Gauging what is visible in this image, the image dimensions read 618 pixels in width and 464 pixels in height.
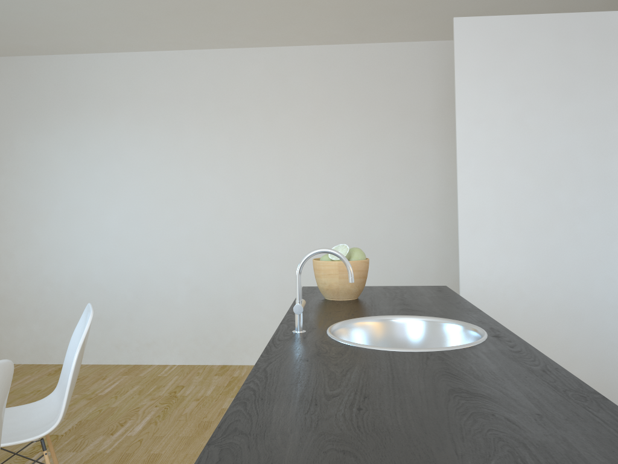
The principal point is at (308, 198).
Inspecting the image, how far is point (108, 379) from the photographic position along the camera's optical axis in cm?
417

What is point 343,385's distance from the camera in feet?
3.07

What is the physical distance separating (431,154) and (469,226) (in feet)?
4.83

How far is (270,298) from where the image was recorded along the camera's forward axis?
4514mm

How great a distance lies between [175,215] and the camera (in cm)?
459

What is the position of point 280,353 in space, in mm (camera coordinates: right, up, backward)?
(-61, -338, -1167)

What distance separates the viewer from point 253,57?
4592 mm

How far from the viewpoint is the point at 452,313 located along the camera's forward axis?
5.27 feet

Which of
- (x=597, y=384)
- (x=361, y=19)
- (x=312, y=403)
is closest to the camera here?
(x=312, y=403)

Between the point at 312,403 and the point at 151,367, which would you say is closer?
the point at 312,403

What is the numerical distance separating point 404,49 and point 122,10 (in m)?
2.25

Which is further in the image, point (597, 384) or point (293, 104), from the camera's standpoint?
point (293, 104)

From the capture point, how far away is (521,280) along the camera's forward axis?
10.0ft

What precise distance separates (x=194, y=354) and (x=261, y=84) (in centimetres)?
237

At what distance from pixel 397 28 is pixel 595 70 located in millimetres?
1579

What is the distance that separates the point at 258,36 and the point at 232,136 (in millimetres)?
862

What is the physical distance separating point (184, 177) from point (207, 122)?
0.51 m

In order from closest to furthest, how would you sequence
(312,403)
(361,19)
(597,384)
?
(312,403) → (597,384) → (361,19)

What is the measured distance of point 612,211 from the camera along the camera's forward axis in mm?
3036

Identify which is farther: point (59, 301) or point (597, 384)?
point (59, 301)

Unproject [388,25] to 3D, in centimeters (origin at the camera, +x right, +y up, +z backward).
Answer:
(62, 133, -411)

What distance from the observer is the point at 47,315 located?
15.2ft

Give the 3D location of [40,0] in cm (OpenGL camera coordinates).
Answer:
(-178, 131, -355)
